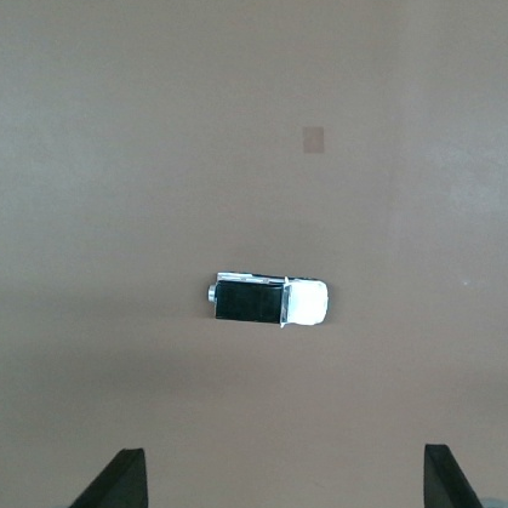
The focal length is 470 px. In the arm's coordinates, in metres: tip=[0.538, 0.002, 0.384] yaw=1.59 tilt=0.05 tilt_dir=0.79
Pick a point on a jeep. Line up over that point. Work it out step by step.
Jeep: at (269, 303)
Spot straight below the gripper: (297, 293)
Error right in the picture: about -0.029 m
Error up in the picture: about -0.008 m
Picture right, in the arm's axes = (cos(yaw), sin(yaw)) = (cos(1.59), sin(1.59)) = (-0.019, 1.000)
Picture up, in the arm's axes = (-sin(yaw), cos(yaw)) = (-1.000, -0.019)
Move = error right * picture right + error up * picture up = -0.029 * (-0.019, 1.000) + (-0.008) * (-1.000, -0.019) = (0.009, -0.029) m
Goal = tip + move = (0.538, 0.002) + (0.009, -0.029) = (0.547, -0.027) m
Length of the move = sqrt(0.009^2 + (-0.029)^2) = 0.030 m
Lined up already (within 0.02 m)? 0.030 >= 0.02, so no
